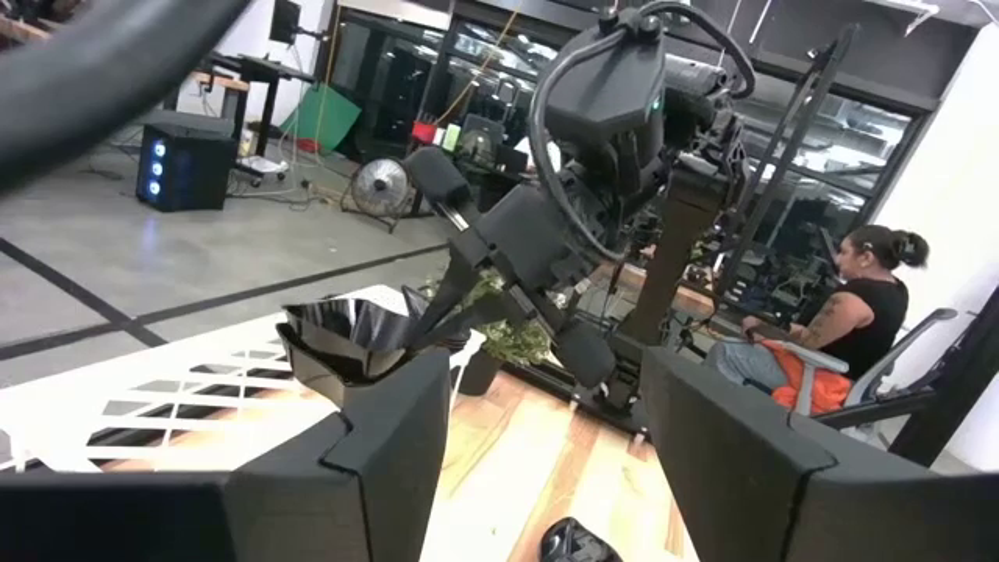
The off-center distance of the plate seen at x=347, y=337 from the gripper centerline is 0.12 meters left.
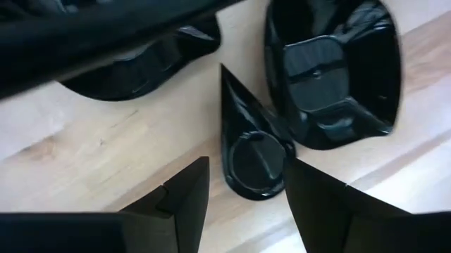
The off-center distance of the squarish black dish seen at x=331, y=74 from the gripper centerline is 0.05 meters right.
